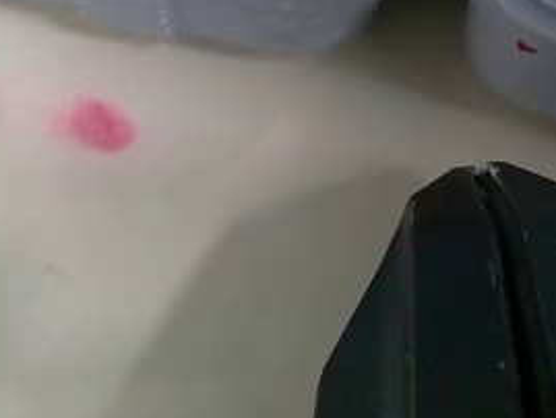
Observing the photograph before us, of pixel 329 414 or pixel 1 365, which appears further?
pixel 1 365

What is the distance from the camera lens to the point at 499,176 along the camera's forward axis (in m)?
0.08

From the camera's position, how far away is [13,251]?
3.82 inches

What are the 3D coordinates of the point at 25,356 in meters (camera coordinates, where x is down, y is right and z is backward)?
(0.015, -0.026, -0.093)

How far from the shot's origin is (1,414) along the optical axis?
91mm

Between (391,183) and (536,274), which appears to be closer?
(536,274)

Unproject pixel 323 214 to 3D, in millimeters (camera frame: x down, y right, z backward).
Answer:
(1, 6, -100)

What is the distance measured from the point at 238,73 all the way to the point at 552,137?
4.4cm

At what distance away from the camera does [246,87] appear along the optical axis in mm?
108

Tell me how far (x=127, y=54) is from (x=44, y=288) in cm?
3.2

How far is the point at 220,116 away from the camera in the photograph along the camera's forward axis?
0.347 feet

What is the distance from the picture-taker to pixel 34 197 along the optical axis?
0.10 metres

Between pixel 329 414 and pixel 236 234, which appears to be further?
pixel 236 234

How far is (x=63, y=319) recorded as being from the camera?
94 mm

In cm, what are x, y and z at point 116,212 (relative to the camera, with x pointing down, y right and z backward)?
(0.0, -1.8, -9.9)

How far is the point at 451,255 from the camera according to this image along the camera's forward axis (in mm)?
72

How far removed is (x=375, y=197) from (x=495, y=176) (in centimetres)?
2.0

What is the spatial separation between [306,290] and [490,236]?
0.090 feet

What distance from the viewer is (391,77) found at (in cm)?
11.0
